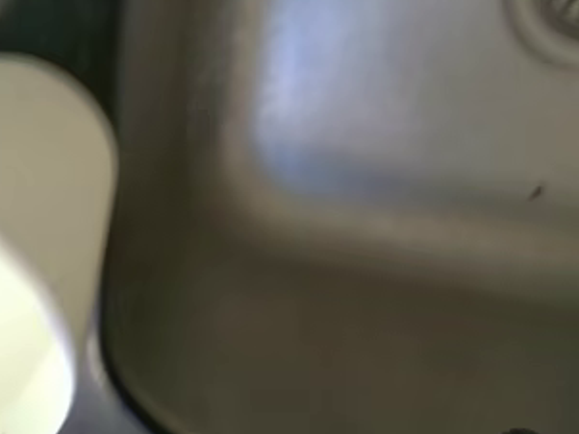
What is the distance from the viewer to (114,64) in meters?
0.172

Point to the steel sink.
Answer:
(439, 225)

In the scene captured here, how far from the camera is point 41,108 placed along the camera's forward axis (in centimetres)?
14.1

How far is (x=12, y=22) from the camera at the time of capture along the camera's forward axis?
164 mm

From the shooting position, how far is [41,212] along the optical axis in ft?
0.356

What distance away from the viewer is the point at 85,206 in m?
0.133

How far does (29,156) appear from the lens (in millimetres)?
117

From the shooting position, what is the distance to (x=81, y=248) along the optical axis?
0.395 ft

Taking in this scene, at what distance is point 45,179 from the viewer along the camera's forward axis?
117 millimetres
